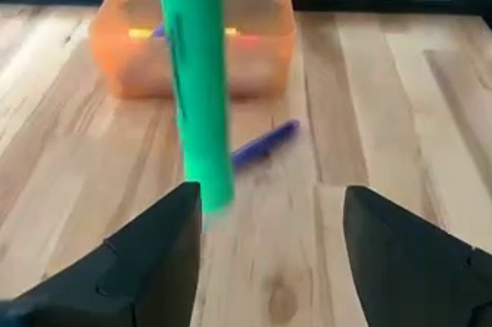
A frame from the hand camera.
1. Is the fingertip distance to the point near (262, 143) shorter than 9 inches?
no
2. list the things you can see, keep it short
orange container, green stick-like object, purple pen-like object, wooden surface, gripper fingers
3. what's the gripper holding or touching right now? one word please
nothing
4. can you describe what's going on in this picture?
a wrist camera looks down at a light wooden surface, with two dark gripper fingers open at the bottom. a blurry green stick-like object is in front of the camera, and a purple pen-like object lies on the wood behind it. at the back there's a translucent orange container with some colorful things inside.
